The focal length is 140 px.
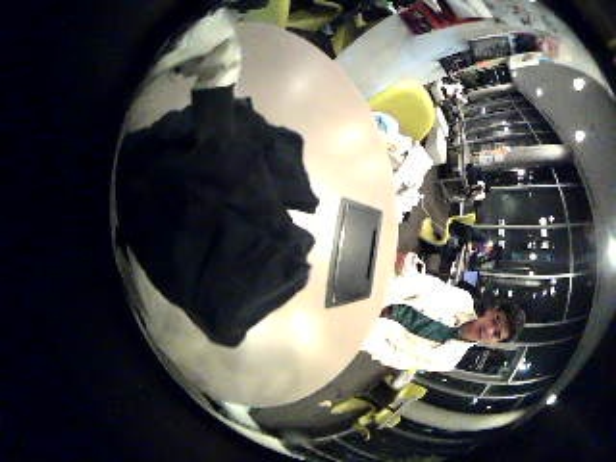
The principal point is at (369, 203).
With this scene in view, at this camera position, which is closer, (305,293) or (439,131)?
(305,293)

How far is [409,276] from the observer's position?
70.4cm

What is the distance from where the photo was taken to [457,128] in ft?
13.073

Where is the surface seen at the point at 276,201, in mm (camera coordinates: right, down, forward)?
(-131, -3, 181)

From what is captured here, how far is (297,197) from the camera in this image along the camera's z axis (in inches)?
8.33

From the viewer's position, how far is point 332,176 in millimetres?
279

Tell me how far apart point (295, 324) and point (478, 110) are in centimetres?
657.5

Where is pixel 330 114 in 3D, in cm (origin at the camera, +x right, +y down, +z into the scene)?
(-8.5, -19.1, 27.4)

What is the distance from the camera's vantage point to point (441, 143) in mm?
2426

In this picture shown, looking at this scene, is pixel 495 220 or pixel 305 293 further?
pixel 495 220

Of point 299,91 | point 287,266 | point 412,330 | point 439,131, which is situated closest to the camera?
point 287,266

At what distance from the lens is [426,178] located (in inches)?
95.60

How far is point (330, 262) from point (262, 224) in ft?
0.486

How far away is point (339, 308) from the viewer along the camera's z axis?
27.1cm

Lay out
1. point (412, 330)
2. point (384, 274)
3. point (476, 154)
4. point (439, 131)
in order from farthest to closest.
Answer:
point (476, 154) → point (439, 131) → point (412, 330) → point (384, 274)

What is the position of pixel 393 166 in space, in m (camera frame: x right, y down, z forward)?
(0.100, -0.154, 0.589)

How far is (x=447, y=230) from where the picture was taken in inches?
74.92

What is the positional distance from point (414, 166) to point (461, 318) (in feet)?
2.611

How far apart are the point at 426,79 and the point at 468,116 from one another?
5.281 m

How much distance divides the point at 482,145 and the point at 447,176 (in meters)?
2.395

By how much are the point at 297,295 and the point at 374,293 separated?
0.218 meters

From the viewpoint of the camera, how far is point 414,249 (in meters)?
2.067

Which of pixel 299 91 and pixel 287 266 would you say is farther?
pixel 299 91
